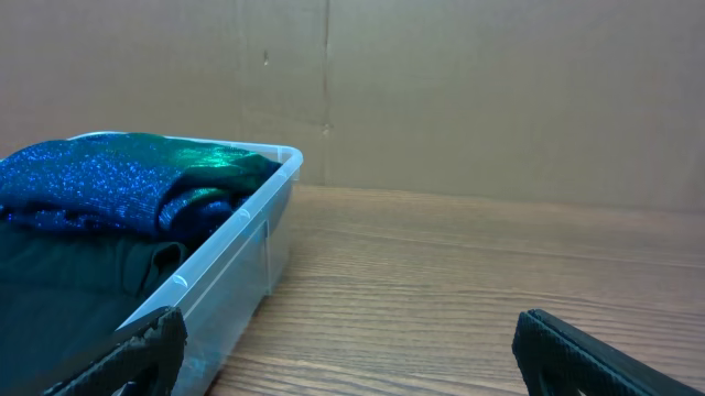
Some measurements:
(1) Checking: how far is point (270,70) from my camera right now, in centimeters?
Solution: 58.8 centimeters
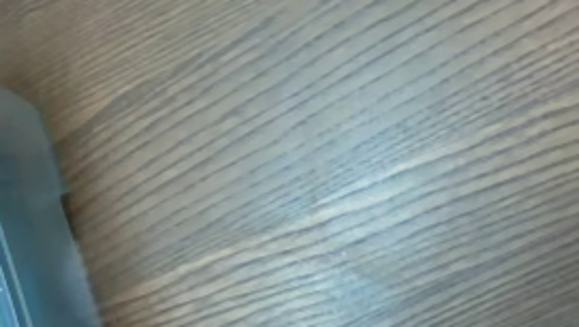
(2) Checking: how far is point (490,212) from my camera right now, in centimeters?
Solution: 40.5 centimeters
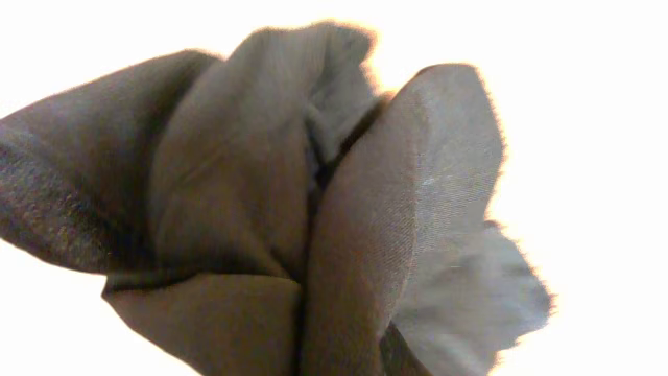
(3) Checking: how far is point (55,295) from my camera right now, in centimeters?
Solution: 12.0 centimeters
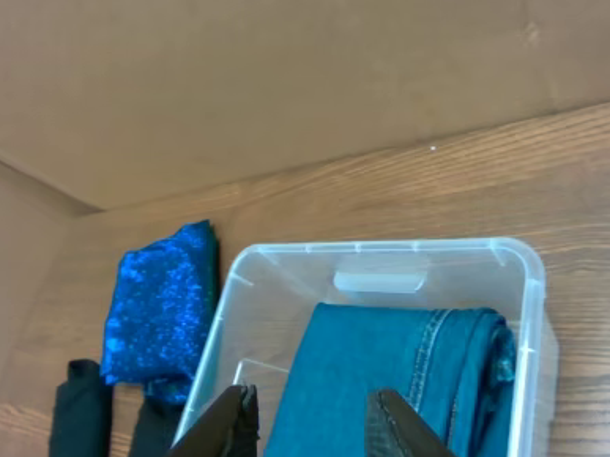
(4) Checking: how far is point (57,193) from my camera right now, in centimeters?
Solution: 103.9 centimeters
